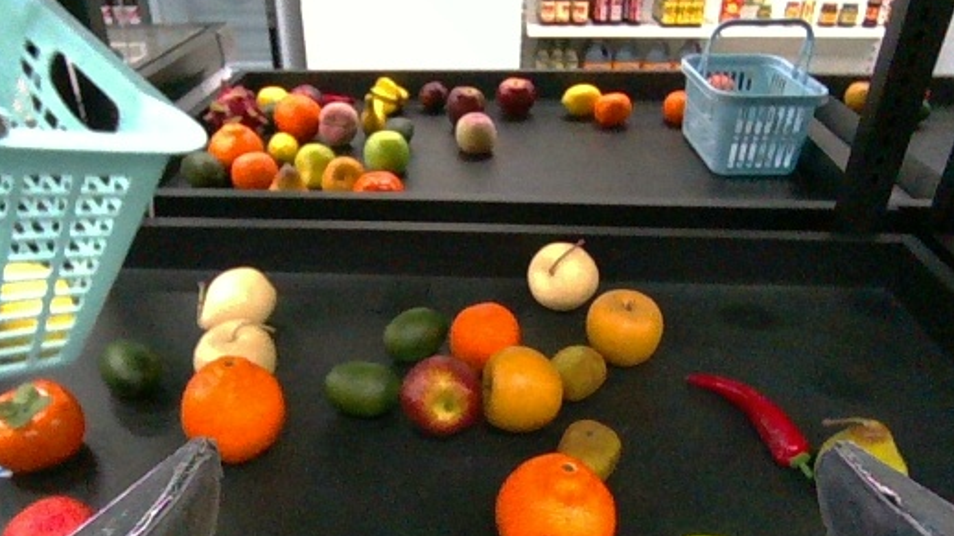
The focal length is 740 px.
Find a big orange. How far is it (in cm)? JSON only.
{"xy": [553, 518], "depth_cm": 55.6}
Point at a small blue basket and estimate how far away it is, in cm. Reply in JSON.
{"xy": [752, 113], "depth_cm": 136.9}
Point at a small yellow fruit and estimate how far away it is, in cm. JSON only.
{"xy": [581, 371], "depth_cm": 78.7}
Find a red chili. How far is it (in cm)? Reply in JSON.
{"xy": [756, 417], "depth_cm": 74.1}
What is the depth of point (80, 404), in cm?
73.2
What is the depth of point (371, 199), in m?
1.14
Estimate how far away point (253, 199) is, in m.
1.15
